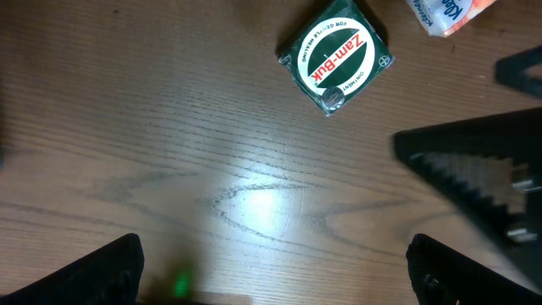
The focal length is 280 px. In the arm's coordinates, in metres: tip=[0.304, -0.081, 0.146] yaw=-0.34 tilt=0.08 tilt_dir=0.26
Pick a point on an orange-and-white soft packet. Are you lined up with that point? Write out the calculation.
Orange-and-white soft packet: pixel (443, 15)
Spot straight below the gripper: (261, 118)
Offset right in the picture ≈ 0.122 m
Offset up in the picture ≈ 0.083 m
Picture right, in the arm's axes = (cos(yaw), sin(yaw)) = (cos(-0.34), sin(-0.34)) = (0.943, -0.333)
Picture up, in the arm's axes = (-sin(yaw), cos(yaw)) = (0.333, 0.943)
Move = offset right * picture right + offset up * picture up = 0.122 * (0.943, -0.333) + 0.083 * (0.333, 0.943) = (0.143, 0.038) m
Goal = tip + move = (0.304, -0.081) + (0.143, 0.038) = (0.447, -0.043) m
Distance to move = sqrt(0.143^2 + 0.038^2) = 0.148 m
Lined up (within 0.02 m)? 0.148 >= 0.02, so no
